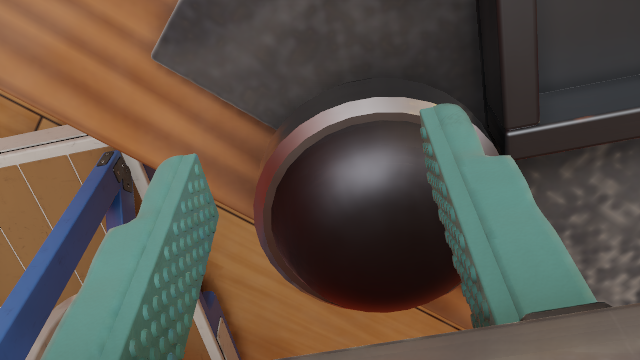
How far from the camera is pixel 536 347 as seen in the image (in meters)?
0.061

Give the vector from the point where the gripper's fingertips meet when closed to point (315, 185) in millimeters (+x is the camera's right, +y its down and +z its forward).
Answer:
(0, 6, 53)

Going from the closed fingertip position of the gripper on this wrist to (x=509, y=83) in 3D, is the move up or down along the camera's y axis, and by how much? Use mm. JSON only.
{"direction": "up", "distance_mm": 29}

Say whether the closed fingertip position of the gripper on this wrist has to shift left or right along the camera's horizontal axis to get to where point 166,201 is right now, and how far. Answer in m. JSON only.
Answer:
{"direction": "left", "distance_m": 0.032}

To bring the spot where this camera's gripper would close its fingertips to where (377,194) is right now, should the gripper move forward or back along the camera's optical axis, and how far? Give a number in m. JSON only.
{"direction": "forward", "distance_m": 0.049}

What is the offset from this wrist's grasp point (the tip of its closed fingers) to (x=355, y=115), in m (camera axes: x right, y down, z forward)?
(0.014, -0.018, 0.053)

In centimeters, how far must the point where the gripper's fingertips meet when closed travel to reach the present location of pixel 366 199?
5.4

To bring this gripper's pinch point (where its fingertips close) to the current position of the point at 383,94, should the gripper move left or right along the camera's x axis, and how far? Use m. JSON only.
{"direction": "right", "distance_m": 0.024}

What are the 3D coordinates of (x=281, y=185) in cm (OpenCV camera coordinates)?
(-1.4, 0.2, 21.8)

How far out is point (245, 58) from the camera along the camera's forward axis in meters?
0.232

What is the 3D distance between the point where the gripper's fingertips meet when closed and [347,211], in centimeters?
5.5

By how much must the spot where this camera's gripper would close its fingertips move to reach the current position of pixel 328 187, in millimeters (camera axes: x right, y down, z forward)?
(4, 7, 52)

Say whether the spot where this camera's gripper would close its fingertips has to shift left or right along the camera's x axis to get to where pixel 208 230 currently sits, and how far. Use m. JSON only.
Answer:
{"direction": "left", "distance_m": 0.026}

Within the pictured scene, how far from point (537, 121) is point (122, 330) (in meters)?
0.164

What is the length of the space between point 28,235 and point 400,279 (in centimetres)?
97.5

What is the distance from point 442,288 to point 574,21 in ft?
0.366

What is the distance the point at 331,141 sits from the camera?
20.8 cm

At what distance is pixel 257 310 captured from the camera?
4.339 ft

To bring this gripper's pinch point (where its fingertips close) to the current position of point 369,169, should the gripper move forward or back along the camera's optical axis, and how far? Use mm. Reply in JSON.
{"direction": "forward", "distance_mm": 49}

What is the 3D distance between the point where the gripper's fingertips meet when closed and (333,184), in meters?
0.052
